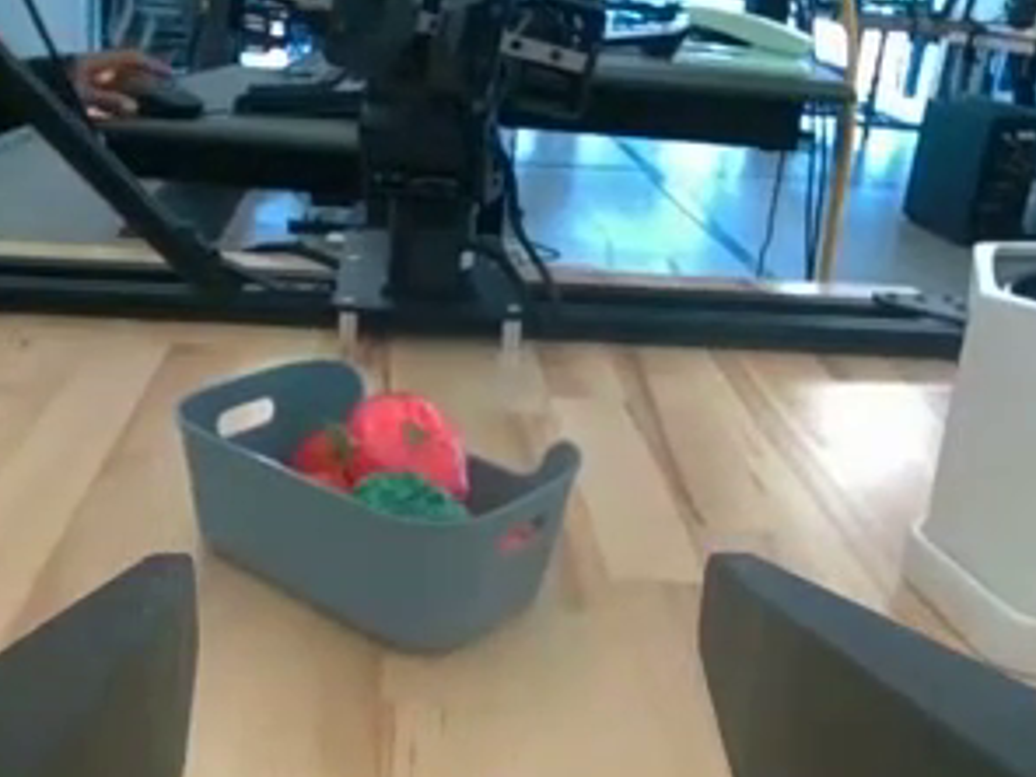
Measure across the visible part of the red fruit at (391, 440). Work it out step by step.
Physical size ≈ 4.4 cm
Endpoints: (353, 435), (464, 450)
Apparent size = √((464 - 353)² + (450 - 435)²) = 112 px
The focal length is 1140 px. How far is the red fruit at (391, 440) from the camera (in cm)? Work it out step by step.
Distance = focal length × physical size / apparent size = 1140 × 4.4 / 112 = 44.8 cm
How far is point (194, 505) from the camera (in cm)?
51.3
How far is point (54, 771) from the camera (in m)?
0.068
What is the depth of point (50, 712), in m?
0.072
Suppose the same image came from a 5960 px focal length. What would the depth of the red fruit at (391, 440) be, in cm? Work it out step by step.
Distance = focal length × physical size / apparent size = 5960 × 4.4 / 112 = 234.1 cm
